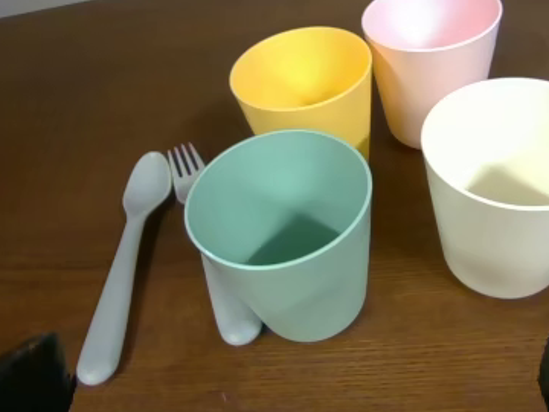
Would the pink cup at pixel (429,22) appear on the right or left if this photo were shown unmirrored?
Answer:
Right.
Would denying that the pink cup at pixel (429,22) is to the left of the green cup at pixel (276,209) be a mistake?
Answer:
No.
